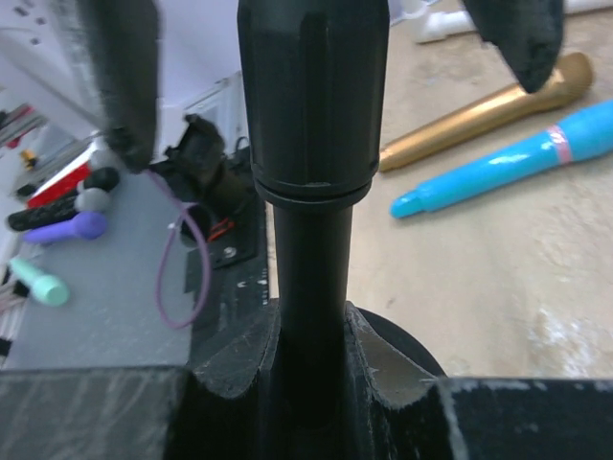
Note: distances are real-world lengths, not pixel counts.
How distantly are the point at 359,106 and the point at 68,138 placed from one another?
1.254 metres

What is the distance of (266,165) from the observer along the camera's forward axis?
78 mm

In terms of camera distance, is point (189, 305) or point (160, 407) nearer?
point (160, 407)

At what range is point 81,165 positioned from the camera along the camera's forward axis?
80.6 cm

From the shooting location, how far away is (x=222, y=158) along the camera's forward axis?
531 mm

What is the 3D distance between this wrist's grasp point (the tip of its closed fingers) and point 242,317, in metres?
0.361

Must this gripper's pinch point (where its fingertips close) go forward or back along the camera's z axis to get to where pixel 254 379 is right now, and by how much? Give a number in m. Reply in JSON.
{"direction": "back", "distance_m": 0.073}

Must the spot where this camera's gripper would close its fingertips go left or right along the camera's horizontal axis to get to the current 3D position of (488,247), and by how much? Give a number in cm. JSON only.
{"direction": "right", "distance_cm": 17.0}

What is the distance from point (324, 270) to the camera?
93 millimetres

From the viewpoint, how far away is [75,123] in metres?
1.028

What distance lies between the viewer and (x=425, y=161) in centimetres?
47.5

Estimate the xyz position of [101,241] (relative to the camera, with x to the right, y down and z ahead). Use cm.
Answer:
(-35.1, 2.1, 72.0)

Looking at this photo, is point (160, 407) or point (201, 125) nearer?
point (160, 407)

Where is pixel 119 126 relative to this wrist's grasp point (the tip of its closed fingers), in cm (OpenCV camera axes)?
(-4.1, -4.9, -6.1)

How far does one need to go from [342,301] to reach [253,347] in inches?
0.95

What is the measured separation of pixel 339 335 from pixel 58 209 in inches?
31.39

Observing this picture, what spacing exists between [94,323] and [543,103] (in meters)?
0.649

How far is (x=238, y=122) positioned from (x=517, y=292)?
1.668ft

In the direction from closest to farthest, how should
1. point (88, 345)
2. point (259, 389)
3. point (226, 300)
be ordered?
point (259, 389) → point (226, 300) → point (88, 345)

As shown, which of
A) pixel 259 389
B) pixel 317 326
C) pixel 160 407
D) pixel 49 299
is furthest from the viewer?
pixel 49 299

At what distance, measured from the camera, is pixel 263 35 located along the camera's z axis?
2.48 inches

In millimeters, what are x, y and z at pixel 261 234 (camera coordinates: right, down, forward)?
(-59, 6, 545)

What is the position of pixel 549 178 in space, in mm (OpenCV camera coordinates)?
(234, -49, 392)

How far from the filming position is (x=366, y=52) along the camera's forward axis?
0.065 m

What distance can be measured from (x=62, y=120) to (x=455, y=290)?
102.0 centimetres

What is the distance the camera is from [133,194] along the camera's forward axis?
29.33 inches

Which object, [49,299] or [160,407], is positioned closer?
[160,407]
